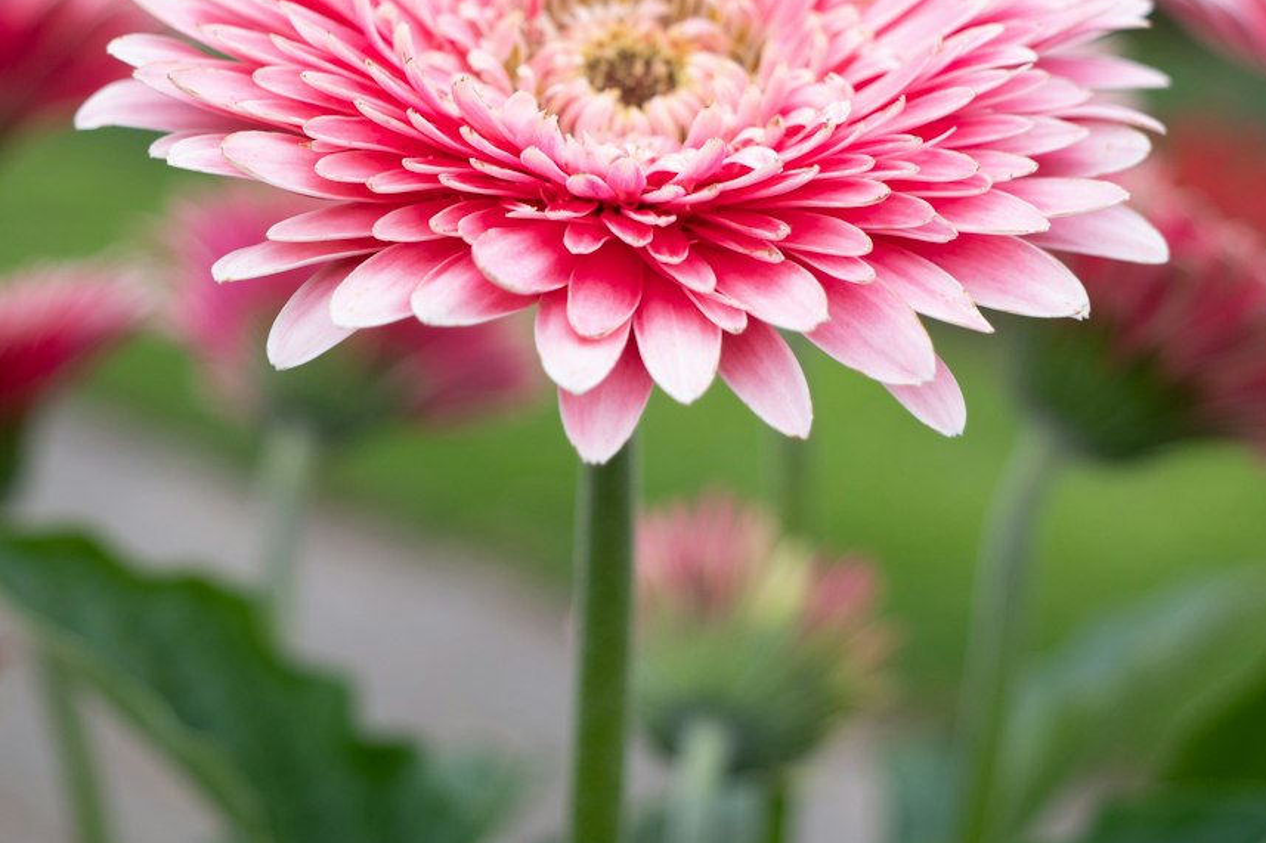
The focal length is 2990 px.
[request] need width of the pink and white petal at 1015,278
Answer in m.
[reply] 0.008 meters.
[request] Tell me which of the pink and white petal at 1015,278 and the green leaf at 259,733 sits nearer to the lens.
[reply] The pink and white petal.
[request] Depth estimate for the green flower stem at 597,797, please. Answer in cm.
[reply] 28.0 centimeters.
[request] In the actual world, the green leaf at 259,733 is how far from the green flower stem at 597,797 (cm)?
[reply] 8.2 centimeters.
